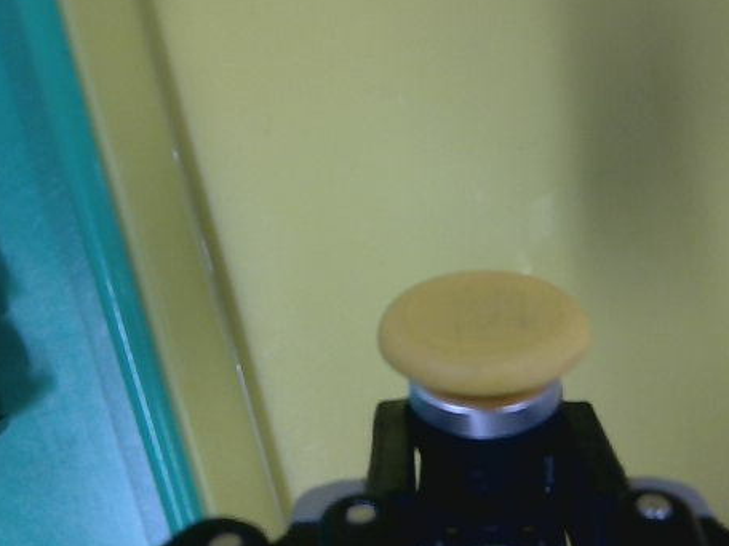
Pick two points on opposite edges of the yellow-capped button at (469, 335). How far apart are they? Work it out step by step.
Physical size ~ 4.1 cm
Edge pixels: (379, 335), (589, 335)
Size in the image = 589 - 379 = 210 px
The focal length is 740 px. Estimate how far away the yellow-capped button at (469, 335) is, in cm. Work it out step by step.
Distance = focal length * physical size / size in the image = 740 * 4.1 / 210 = 14.4 cm
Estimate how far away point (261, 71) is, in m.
0.254
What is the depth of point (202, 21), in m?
0.252
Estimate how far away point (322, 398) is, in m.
0.268
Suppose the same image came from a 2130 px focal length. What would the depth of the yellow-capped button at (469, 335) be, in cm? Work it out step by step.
Distance = focal length * physical size / size in the image = 2130 * 4.1 / 210 = 41.6 cm
